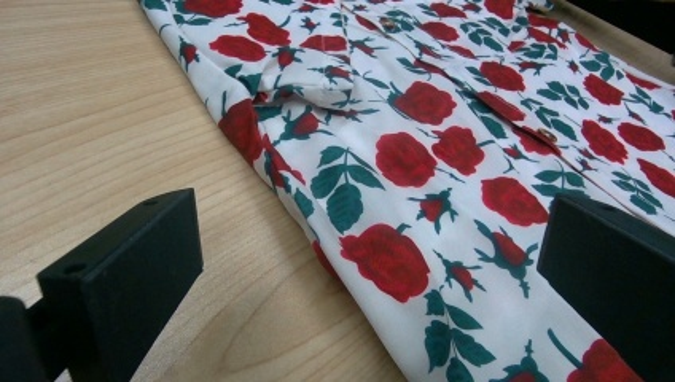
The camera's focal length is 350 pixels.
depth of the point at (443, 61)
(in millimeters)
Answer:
The point at (443, 61) sits about 235 mm away.
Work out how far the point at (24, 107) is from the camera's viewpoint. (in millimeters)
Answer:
Around 141 mm.
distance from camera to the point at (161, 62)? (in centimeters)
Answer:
About 17.8 cm from the camera.
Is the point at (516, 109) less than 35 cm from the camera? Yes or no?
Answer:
yes
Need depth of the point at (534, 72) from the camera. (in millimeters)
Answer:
Close to 256 mm.
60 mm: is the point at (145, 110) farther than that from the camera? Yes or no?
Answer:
yes
